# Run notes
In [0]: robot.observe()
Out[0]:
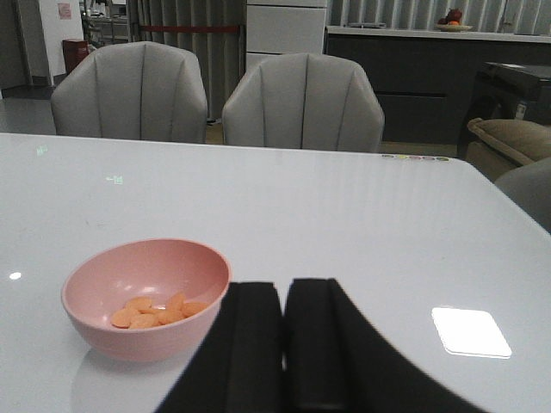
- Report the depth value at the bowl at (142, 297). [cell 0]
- about 0.404 m
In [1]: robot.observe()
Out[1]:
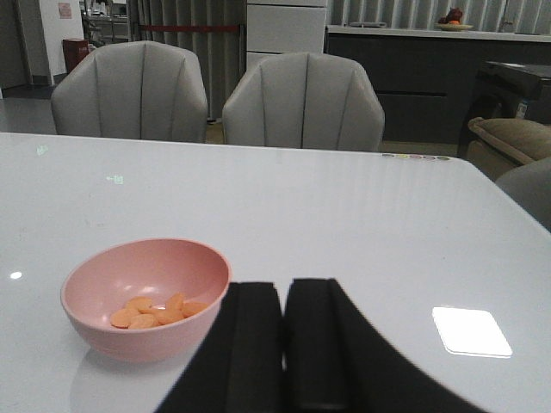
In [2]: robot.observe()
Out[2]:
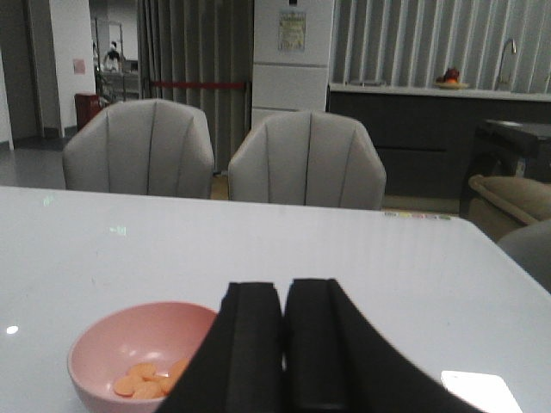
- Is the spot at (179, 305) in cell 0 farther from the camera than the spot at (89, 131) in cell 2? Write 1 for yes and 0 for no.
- 0
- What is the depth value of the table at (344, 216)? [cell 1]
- about 0.607 m
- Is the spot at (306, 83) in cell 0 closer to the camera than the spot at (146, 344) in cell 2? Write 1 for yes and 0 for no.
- 0
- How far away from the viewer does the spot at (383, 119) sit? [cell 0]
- about 1.175 m
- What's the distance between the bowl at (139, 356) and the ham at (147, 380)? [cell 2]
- about 0.027 m
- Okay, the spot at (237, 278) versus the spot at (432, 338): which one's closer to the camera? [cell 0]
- the spot at (432, 338)
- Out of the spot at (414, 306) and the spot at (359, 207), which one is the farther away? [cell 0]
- the spot at (359, 207)
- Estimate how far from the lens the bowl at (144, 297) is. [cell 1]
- about 0.403 m
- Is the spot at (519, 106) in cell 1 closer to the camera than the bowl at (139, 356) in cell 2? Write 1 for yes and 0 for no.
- 0
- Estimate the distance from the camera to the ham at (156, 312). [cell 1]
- about 0.388 m
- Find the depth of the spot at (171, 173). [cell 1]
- about 0.745 m
